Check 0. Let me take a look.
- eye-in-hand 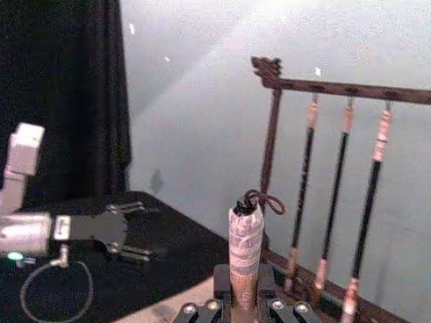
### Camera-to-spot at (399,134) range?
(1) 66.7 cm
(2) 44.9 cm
(2)

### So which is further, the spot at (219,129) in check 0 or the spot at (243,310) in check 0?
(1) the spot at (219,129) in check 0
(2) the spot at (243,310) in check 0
(1)

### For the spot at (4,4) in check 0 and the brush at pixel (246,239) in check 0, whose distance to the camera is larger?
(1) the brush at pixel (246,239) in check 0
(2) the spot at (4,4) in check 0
(2)

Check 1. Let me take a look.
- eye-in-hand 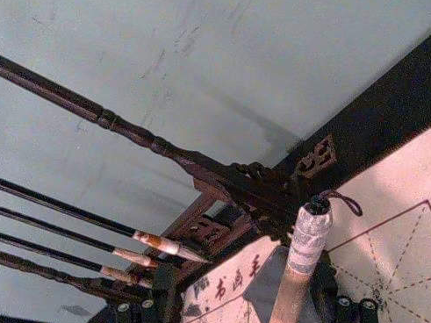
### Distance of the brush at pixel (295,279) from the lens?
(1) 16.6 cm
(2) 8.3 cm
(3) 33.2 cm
(1)

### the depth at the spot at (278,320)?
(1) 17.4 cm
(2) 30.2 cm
(1)

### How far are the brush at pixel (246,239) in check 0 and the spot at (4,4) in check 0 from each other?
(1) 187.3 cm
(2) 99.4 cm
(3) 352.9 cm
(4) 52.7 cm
(2)

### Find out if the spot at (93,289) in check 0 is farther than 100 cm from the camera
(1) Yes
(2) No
(2)

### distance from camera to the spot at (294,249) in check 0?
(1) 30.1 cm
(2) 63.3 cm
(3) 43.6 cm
(3)

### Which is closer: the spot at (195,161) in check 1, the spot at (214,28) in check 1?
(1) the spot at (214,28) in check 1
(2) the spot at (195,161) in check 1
(2)

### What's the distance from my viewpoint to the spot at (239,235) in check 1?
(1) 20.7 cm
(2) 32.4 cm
(2)

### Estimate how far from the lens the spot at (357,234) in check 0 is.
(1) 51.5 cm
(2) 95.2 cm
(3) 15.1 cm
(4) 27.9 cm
(1)

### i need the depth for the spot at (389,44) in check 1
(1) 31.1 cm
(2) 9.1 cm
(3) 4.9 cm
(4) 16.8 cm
(1)

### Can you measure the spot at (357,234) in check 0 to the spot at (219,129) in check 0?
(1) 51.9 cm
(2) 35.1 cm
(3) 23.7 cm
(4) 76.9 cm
(2)

